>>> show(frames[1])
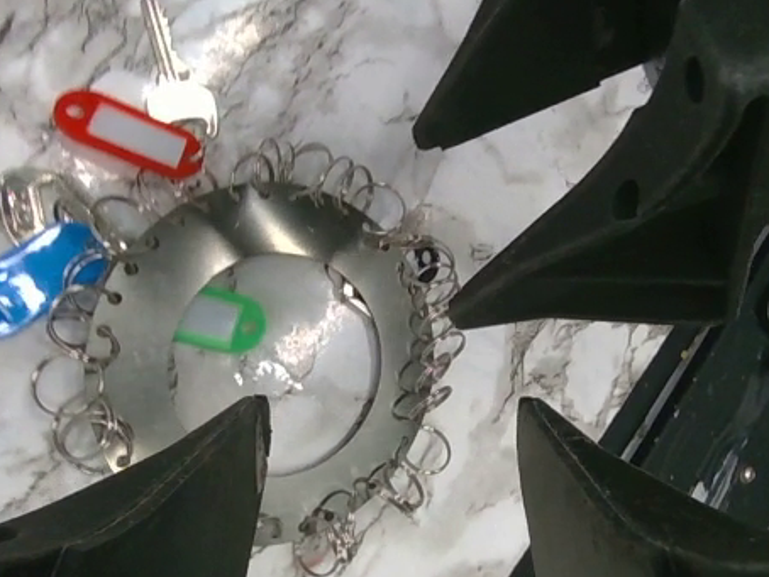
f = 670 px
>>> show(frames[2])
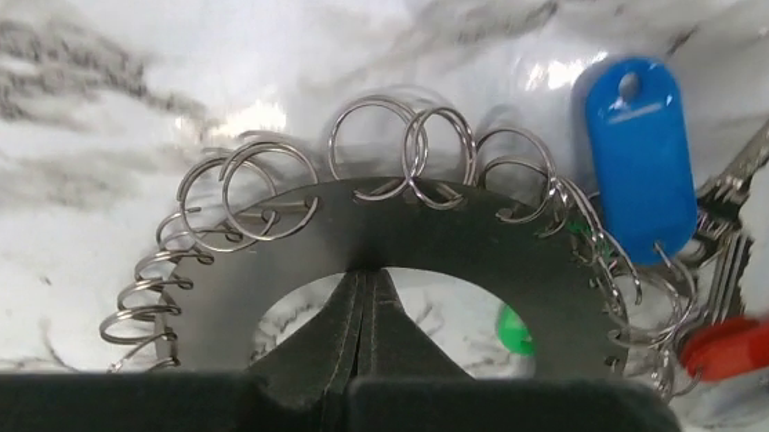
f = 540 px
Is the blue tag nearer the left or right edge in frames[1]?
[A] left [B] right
A
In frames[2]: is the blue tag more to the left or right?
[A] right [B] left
A
